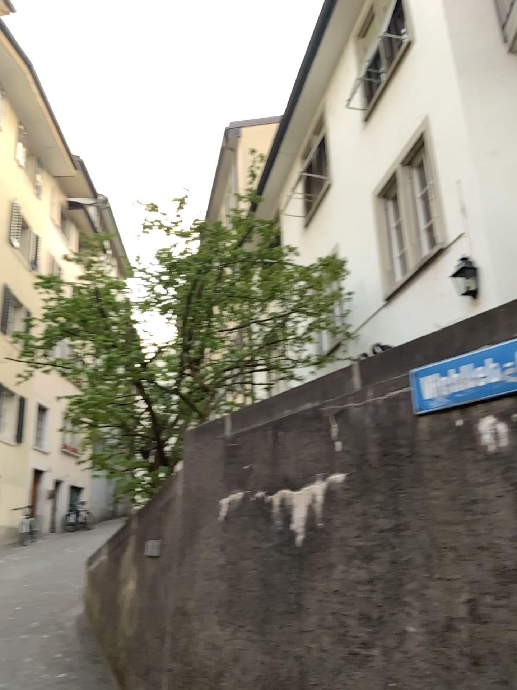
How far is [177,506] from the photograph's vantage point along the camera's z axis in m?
4.23

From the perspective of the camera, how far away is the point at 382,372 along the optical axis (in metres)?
2.77

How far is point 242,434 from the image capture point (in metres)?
3.70

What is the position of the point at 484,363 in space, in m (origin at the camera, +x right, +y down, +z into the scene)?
(0.90, 0.08, 2.32)

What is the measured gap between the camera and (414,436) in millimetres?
2562

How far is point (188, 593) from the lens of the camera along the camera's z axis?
3.81 m

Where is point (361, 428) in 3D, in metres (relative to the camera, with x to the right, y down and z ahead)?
(0.50, 0.42, 2.85)

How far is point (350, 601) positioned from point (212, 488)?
1446 millimetres

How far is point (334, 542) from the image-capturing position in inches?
111

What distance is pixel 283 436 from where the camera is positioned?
3354 millimetres

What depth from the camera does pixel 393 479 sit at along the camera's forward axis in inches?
103

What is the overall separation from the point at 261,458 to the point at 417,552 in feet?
4.17

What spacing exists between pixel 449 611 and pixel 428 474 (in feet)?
1.74

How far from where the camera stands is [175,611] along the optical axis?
3906mm

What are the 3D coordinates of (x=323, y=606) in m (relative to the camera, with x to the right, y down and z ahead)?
(0.30, 1.26, 2.76)

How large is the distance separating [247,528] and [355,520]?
906 mm
